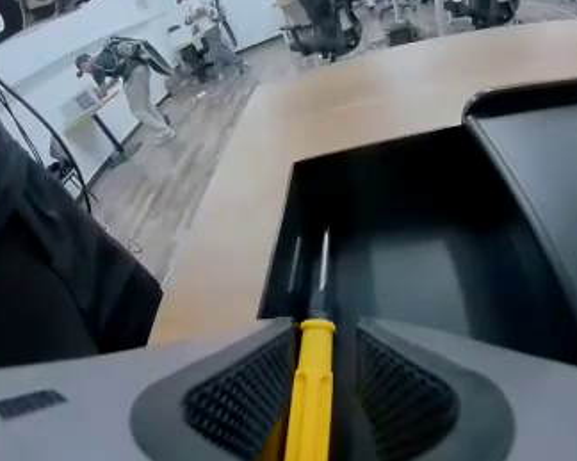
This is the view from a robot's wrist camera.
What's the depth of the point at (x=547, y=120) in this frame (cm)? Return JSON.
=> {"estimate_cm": 10.4}
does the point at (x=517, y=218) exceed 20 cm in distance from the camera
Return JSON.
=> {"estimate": false}
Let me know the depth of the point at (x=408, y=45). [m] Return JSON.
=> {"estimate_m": 0.400}
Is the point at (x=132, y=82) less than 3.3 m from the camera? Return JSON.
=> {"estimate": true}
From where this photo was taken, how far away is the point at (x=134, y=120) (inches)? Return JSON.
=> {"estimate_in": 139.6}
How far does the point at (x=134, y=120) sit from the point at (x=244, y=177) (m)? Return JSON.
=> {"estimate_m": 4.218}
